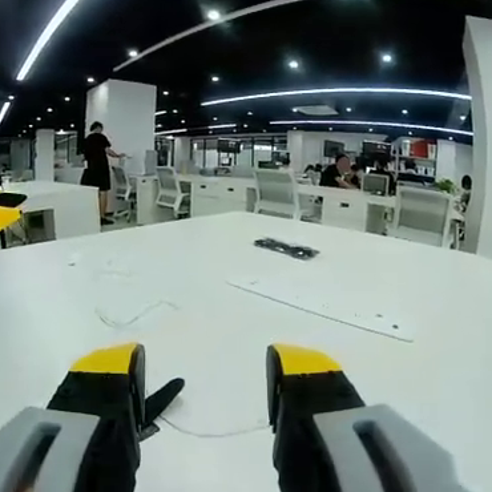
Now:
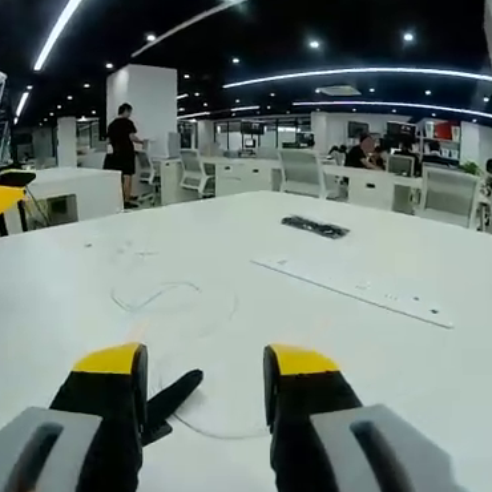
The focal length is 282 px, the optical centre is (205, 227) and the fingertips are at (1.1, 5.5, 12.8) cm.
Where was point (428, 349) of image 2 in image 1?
[388, 360]
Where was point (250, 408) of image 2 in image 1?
[229, 412]
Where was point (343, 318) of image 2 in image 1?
[309, 334]
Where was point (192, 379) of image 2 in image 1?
[174, 386]
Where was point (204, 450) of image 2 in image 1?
[189, 446]
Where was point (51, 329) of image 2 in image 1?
[41, 343]
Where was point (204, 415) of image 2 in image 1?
[188, 418]
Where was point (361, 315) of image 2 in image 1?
[325, 331]
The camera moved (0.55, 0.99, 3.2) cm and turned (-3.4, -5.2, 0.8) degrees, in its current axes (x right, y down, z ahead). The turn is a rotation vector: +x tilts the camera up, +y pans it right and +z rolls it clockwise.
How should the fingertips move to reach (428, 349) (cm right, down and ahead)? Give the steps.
In image 1: (388, 360)
Lens distortion: too large to triangulate
Estimated depth ≈ 19.5 cm
Right of the camera ≈ 22.4 cm
Down from the camera ≈ 12.2 cm
From the fingertips = (right, down, depth) - fingertips = (22.4, 12.2, 19.5) - (1.1, 5.5, 12.8) = (21.3, 6.7, 6.7) cm
Between the fingers? no
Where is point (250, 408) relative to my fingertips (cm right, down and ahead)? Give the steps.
In image 1: (229, 412)
Lens distortion: too large to triangulate
Estimated depth ≈ 16.9 cm
Right of the camera ≈ 3.3 cm
Down from the camera ≈ 13.0 cm
From the fingertips = (right, down, depth) - fingertips = (3.3, 13.0, 16.9) - (1.1, 5.5, 12.8) = (2.2, 7.5, 4.1) cm
Between the fingers? no
